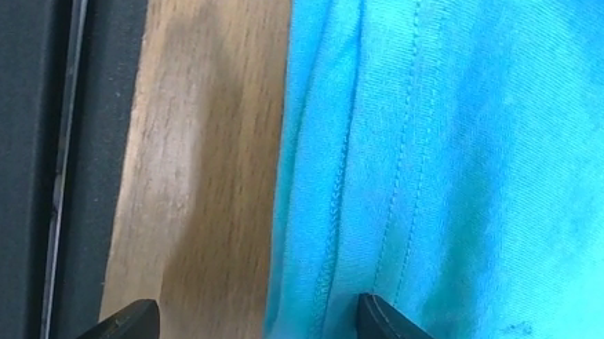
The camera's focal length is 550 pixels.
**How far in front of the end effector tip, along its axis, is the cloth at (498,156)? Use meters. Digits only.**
0.020

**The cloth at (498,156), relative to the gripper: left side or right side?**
right

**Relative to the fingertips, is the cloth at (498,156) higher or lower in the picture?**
higher

